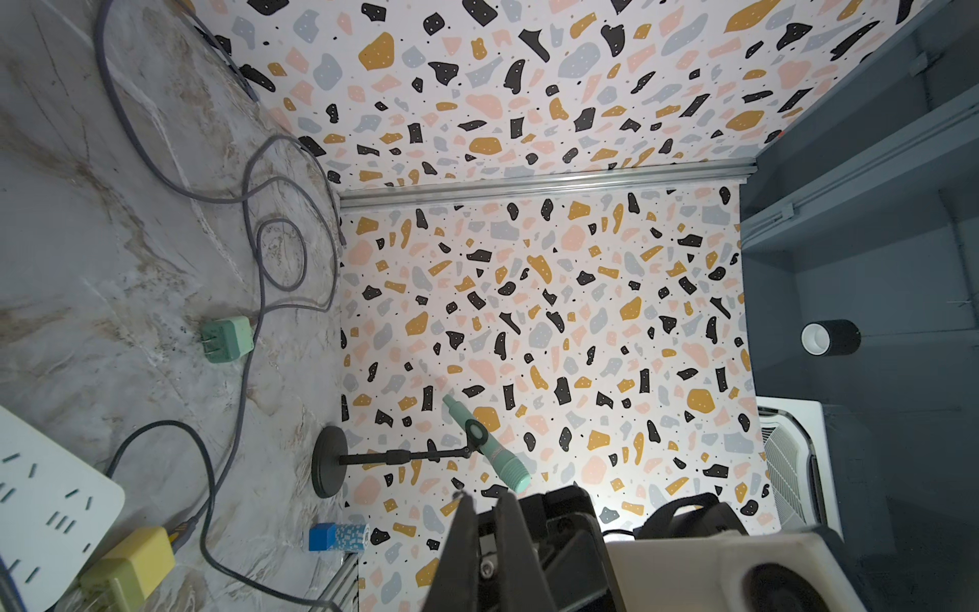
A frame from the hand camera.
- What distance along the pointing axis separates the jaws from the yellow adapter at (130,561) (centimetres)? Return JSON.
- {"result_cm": 9.1}
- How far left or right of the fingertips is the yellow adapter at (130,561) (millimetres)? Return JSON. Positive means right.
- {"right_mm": -268}
